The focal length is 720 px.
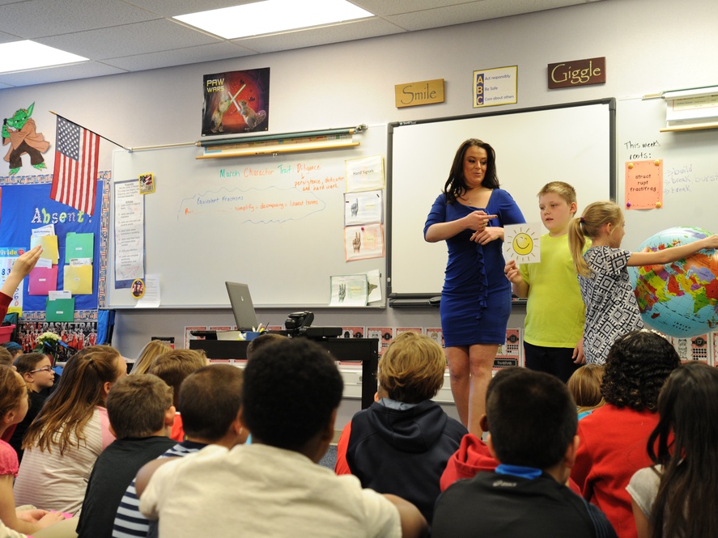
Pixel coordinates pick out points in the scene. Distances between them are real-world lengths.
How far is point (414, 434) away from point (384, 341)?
330 centimetres

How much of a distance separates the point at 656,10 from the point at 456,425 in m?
3.58

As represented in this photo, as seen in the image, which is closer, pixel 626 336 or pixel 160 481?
pixel 160 481

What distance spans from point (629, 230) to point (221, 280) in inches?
125

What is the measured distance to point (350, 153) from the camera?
17.8ft

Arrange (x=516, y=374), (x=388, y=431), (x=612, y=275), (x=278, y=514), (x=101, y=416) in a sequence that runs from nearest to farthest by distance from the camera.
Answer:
(x=278, y=514) < (x=516, y=374) < (x=388, y=431) < (x=101, y=416) < (x=612, y=275)

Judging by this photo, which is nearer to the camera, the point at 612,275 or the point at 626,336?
the point at 626,336

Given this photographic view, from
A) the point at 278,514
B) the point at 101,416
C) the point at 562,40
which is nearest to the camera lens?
the point at 278,514

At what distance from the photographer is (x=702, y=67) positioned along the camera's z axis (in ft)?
14.2

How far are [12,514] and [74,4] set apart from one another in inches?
156

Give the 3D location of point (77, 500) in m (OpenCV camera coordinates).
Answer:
(-0.92, 0.76, 2.37)

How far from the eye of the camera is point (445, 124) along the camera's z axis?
16.7ft

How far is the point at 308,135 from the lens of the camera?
557 cm

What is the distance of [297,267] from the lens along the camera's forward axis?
5.59m

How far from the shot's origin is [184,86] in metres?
6.13

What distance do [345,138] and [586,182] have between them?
1827 millimetres

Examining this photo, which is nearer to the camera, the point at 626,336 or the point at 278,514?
the point at 278,514

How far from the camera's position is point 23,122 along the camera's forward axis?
6801 mm

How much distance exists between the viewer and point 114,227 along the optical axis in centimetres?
634

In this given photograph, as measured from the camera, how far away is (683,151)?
434 centimetres

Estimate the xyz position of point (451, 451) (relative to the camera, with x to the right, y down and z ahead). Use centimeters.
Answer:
(25, 49, 194)

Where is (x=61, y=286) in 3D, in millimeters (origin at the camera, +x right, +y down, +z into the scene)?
(-2675, 160, 6545)

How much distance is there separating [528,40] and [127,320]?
400 centimetres
